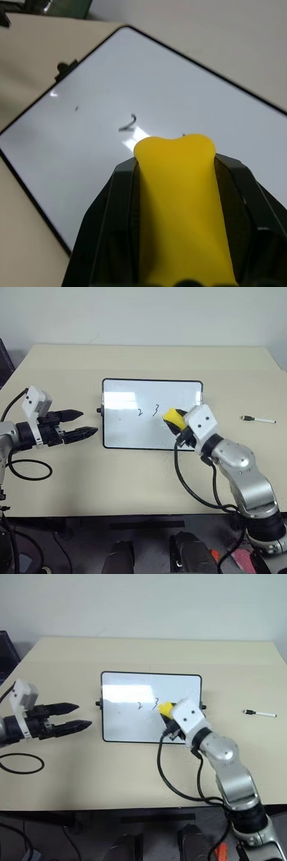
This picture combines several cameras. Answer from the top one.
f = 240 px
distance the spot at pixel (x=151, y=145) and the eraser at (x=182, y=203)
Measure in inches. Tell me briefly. Straight line: 1.1 in.
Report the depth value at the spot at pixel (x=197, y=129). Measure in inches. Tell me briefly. Around 7.5 in.
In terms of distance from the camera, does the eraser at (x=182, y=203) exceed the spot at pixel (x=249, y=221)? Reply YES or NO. YES
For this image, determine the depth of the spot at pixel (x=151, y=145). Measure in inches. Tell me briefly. Roughly 3.9 in from the viewpoint.
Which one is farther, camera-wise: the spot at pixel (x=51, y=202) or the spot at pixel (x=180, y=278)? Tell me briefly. It would be the spot at pixel (x=51, y=202).
